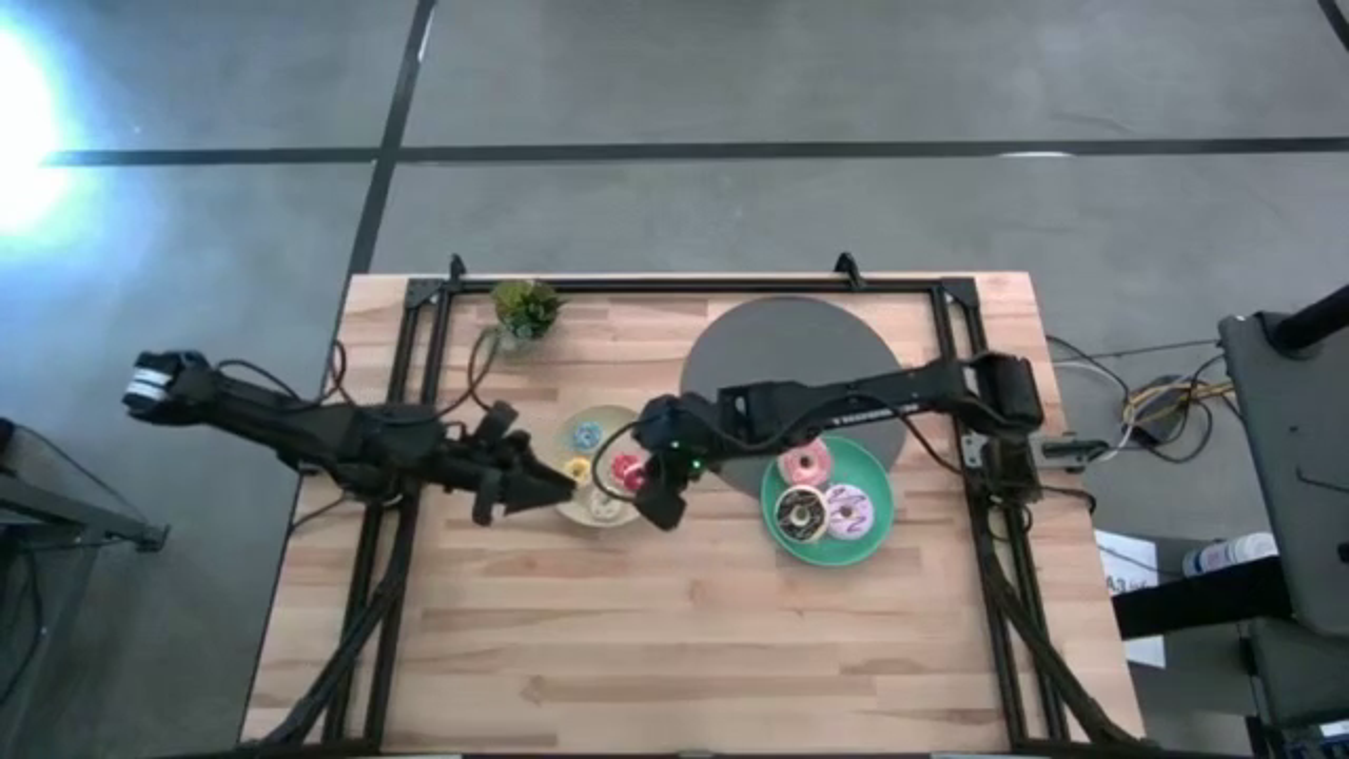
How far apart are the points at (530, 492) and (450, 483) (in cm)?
9.4
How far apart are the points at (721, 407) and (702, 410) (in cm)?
2.9
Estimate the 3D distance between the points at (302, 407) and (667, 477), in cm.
43.4
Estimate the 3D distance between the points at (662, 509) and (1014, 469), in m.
0.46
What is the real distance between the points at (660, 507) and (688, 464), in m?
0.06
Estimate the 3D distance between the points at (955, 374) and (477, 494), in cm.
50.6
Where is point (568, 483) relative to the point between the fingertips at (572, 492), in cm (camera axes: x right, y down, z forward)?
-0.7, -0.8, 1.2
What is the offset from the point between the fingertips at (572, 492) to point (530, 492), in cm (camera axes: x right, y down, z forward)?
-4.5, -0.5, -2.8
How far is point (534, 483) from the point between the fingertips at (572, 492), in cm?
5.4
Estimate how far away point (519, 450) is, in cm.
88.0
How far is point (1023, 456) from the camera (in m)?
0.83
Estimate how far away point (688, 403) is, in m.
0.72
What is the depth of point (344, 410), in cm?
77.1
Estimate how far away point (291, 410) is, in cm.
76.1
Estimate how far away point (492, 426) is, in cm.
76.4
